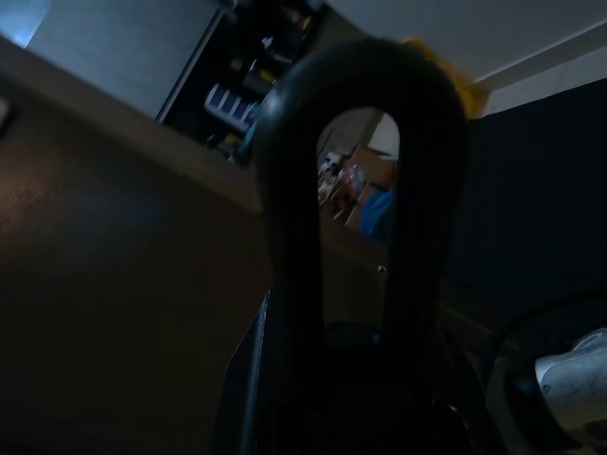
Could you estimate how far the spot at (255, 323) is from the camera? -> The camera sees the spot at (255, 323) at a depth of 7.9 centimeters.
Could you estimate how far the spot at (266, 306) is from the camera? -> The camera sees the spot at (266, 306) at a depth of 7.9 centimeters.
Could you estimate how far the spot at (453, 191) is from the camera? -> The camera sees the spot at (453, 191) at a depth of 6.4 centimeters.
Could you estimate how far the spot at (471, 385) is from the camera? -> The camera sees the spot at (471, 385) at a depth of 6.9 centimeters.
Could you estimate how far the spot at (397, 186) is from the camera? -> The camera sees the spot at (397, 186) at a depth of 6.6 centimeters.
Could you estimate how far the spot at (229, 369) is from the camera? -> The camera sees the spot at (229, 369) at a depth of 7.2 centimeters.
